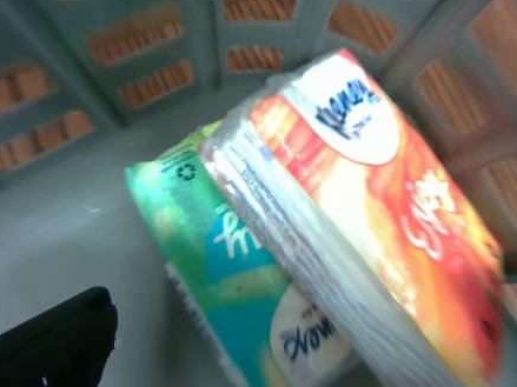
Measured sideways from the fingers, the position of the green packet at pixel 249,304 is 1.4 centimeters to the left.
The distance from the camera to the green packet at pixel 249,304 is 10.0 centimeters.
